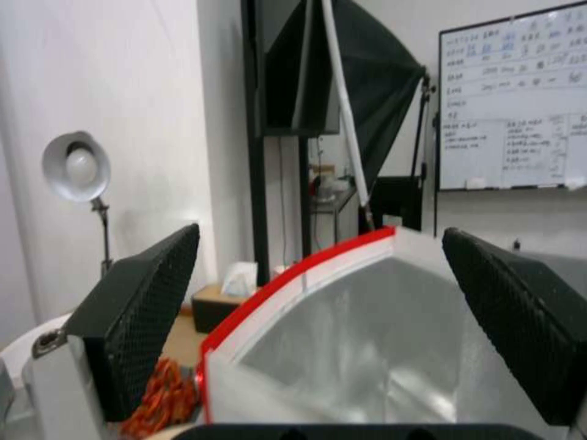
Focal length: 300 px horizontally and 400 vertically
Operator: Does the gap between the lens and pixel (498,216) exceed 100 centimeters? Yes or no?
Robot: Yes
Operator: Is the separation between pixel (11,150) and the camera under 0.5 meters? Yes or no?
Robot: No
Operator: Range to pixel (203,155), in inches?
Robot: Approximately 33.0 inches
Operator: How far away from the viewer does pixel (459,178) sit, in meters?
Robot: Approximately 2.188 meters
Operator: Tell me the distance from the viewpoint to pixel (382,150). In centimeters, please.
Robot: Approximately 119.7 centimeters
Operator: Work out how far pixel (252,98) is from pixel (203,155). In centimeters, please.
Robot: Approximately 18.7 centimeters
